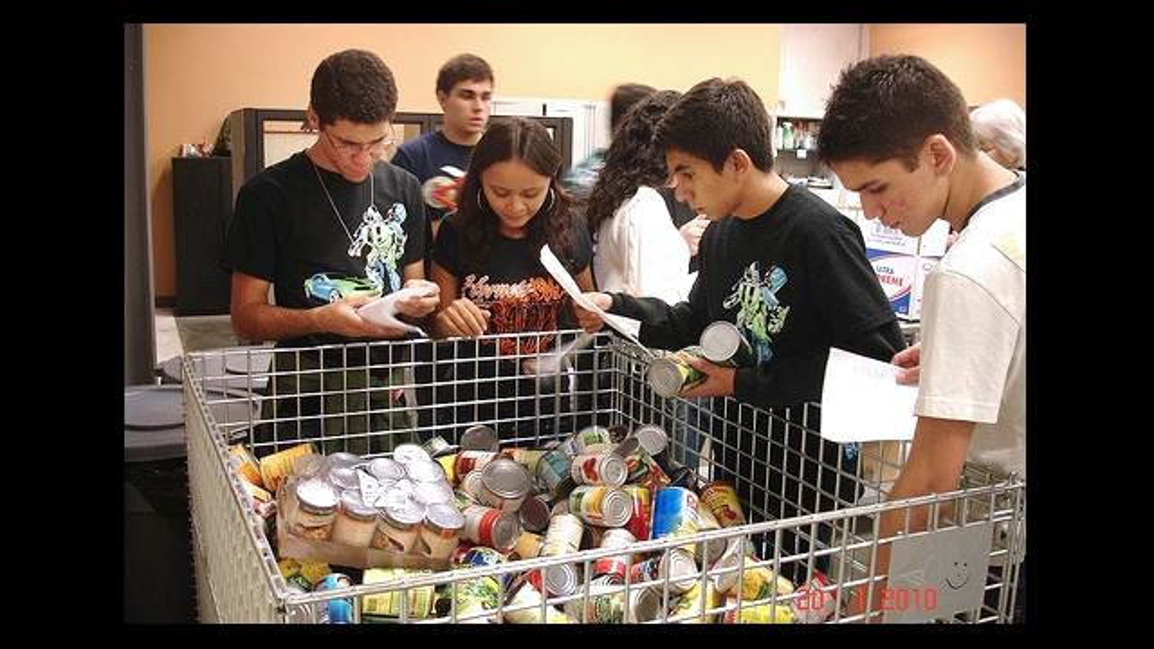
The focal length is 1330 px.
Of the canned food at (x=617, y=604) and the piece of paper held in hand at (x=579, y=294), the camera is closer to the canned food.
